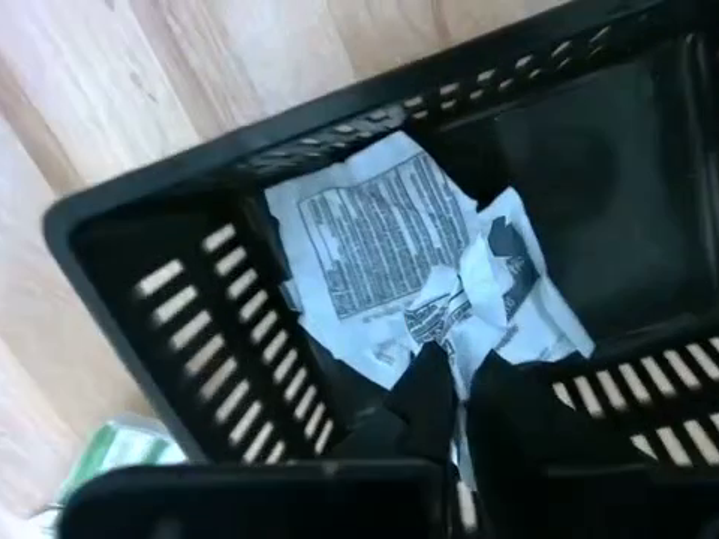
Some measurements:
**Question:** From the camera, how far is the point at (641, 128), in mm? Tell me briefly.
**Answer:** 119 millimetres.

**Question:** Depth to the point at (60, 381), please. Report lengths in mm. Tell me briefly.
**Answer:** Approximately 176 millimetres.

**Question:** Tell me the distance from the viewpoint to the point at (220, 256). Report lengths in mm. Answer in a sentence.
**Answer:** It's roughly 128 millimetres from the lens.

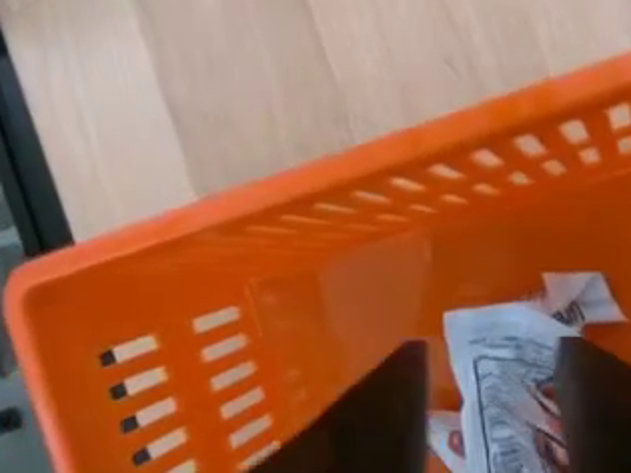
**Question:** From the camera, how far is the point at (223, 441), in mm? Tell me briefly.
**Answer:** 154 millimetres.

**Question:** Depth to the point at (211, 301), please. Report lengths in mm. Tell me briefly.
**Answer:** Approximately 159 millimetres.

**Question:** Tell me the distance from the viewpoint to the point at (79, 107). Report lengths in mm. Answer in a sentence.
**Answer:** It's roughly 193 millimetres from the lens.

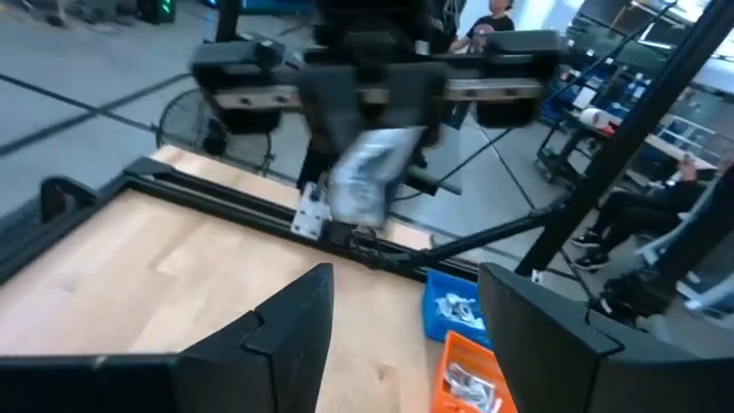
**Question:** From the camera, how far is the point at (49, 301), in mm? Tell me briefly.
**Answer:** 417 millimetres.

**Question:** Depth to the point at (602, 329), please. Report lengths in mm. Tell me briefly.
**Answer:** Approximately 66 millimetres.

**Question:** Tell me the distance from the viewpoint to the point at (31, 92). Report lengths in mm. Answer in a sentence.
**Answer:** It's roughly 2262 millimetres from the lens.

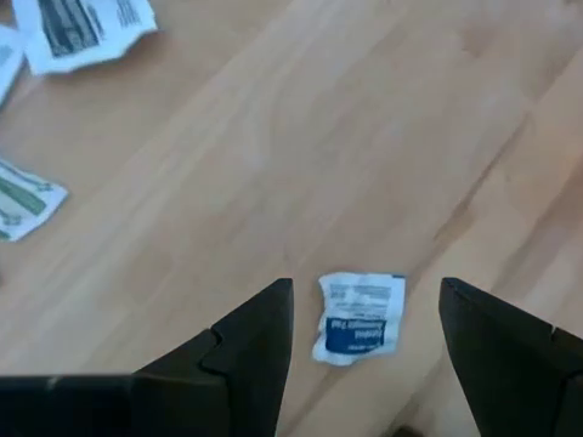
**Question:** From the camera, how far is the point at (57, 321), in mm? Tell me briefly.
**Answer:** 177 millimetres.

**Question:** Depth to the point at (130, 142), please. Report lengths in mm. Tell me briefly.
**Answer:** Approximately 183 millimetres.

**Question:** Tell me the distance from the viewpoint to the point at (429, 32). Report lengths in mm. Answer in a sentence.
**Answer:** It's roughly 209 millimetres from the lens.

